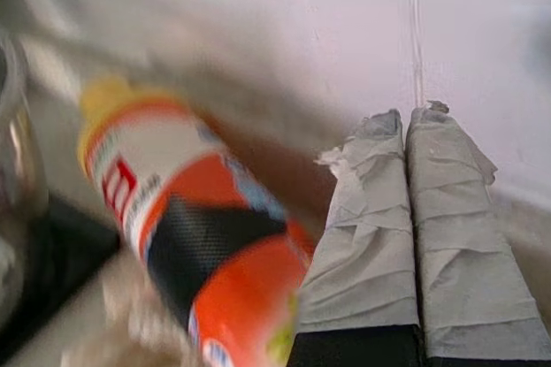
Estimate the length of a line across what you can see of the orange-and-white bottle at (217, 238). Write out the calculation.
Real size ≈ 5.1 cm
Edges: (153, 283), (275, 199)
Apparent size = √((275 - 153)² + (283 - 199)²) = 148 px
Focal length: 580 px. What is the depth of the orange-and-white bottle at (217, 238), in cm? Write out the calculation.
Distance = focal length · real size / apparent size = 580 · 5.1 / 148 = 20.0 cm
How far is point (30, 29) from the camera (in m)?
0.32
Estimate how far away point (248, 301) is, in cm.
17.4
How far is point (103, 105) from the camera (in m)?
0.24
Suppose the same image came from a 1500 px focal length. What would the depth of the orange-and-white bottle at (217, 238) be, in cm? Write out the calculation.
Distance = focal length · real size / apparent size = 1500 · 5.1 / 148 = 51.7 cm
